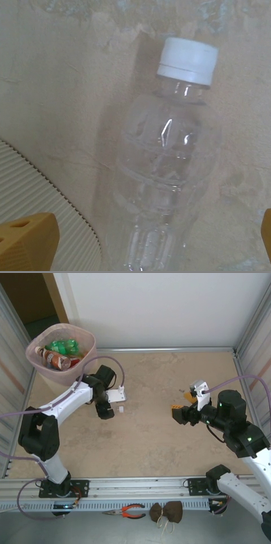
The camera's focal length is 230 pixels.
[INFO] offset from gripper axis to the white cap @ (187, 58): 1.5 centimetres to the right; 5.8 centimetres up
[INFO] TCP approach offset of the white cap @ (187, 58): 5.1 centimetres
